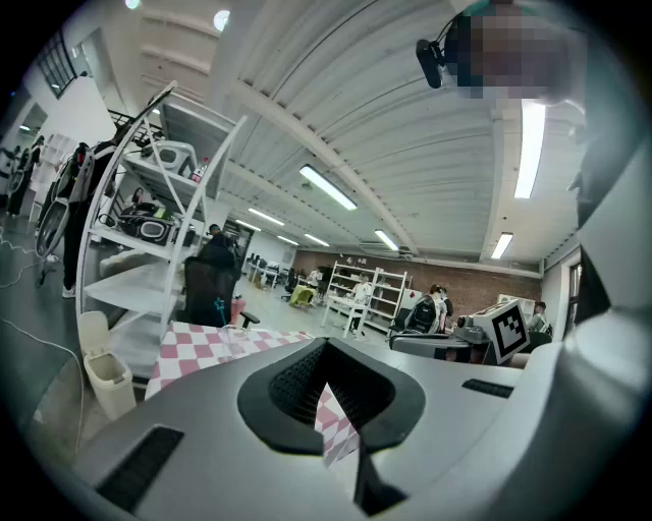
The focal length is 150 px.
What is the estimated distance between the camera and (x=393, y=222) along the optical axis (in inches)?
126.73

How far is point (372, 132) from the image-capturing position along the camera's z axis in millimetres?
1459

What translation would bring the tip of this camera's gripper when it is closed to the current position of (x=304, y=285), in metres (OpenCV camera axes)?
(-0.674, 0.697, 4.686)

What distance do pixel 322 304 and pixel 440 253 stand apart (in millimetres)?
4045

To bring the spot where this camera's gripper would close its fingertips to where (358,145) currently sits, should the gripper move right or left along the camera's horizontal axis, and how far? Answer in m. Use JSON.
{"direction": "right", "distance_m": 0.423}

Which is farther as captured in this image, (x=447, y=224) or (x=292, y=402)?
(x=447, y=224)

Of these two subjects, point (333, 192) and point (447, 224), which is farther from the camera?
point (447, 224)

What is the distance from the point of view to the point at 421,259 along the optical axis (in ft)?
13.860

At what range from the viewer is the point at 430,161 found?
1527 mm

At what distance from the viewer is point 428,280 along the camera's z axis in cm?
395.7

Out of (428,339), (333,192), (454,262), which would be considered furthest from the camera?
(454,262)

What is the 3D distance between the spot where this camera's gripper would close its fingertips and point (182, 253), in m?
1.309

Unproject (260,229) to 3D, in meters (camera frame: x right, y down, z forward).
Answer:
(-2.171, -1.087, 4.870)

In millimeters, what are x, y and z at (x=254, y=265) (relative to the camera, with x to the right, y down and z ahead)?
(-2297, 107, 4720)

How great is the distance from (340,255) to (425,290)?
2882 mm

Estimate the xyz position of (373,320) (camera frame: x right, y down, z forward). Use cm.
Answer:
(152.3, 184.8, 457.4)

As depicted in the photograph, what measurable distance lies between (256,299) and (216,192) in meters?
2.832

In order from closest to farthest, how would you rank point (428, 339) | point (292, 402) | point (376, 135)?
point (292, 402) < point (428, 339) < point (376, 135)

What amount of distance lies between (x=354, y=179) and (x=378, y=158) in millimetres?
515

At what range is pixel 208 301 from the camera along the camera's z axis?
1137 mm

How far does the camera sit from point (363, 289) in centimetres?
372.5

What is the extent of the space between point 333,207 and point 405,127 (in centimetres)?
252.1

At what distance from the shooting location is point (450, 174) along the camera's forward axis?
1557mm

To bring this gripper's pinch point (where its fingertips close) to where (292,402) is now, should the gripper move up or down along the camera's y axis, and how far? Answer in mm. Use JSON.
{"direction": "down", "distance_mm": 23}

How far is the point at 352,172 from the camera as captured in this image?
7.213ft

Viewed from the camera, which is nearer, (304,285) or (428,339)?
(428,339)

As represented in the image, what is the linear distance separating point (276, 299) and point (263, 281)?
94.1 centimetres
